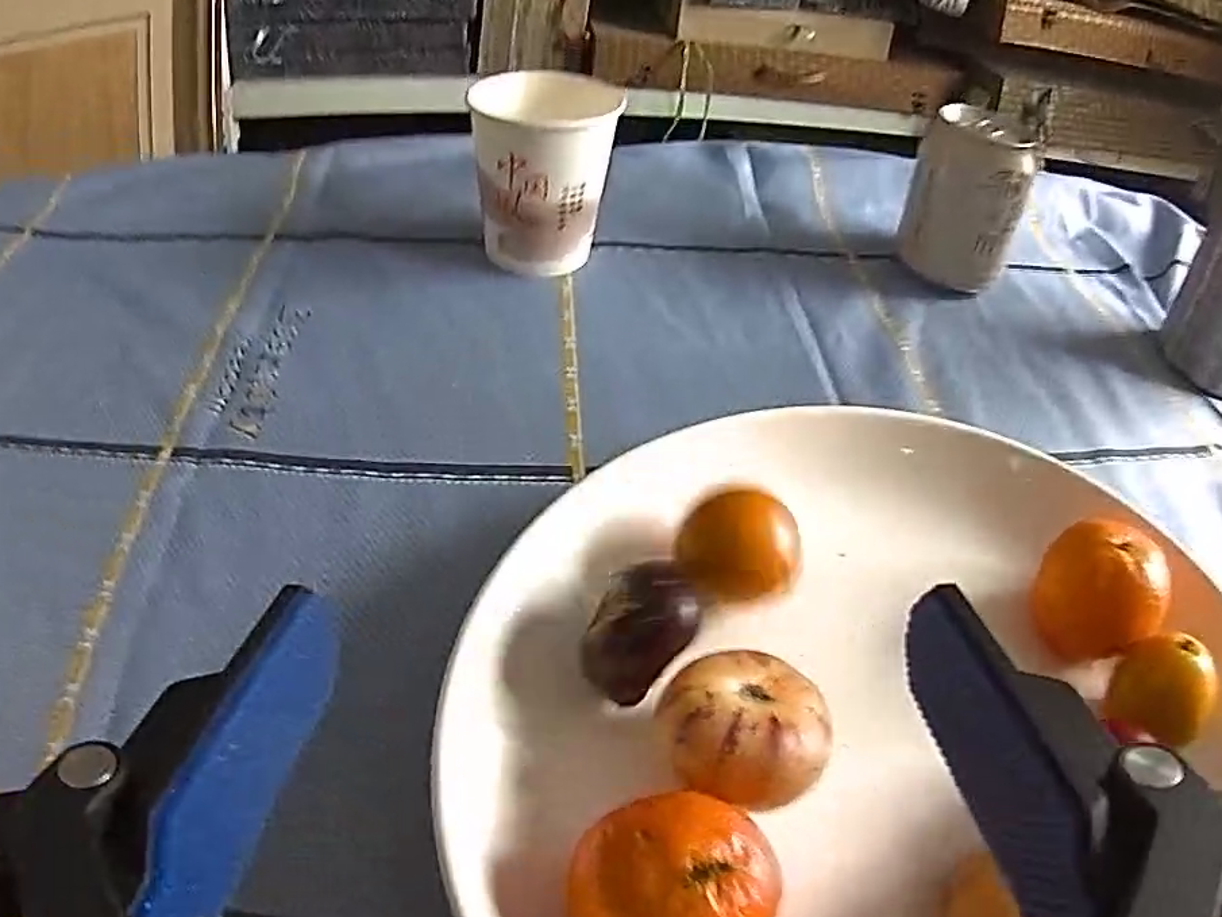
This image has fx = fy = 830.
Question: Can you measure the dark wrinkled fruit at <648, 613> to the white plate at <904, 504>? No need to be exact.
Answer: 123 mm

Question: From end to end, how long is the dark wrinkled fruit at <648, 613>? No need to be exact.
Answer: 36 mm

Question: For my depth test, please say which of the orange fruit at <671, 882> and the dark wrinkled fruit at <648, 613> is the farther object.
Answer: the dark wrinkled fruit

